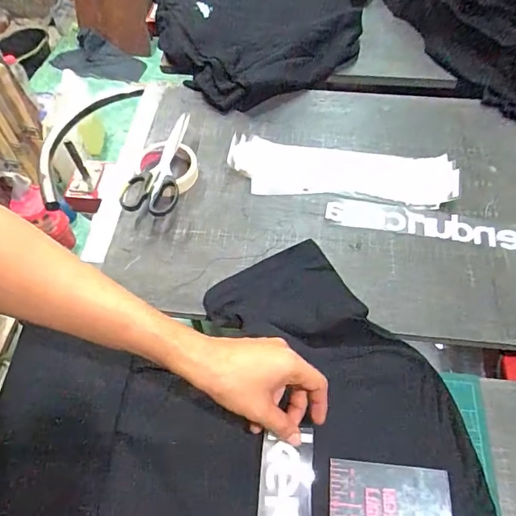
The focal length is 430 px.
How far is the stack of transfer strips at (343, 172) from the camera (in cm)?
64.4
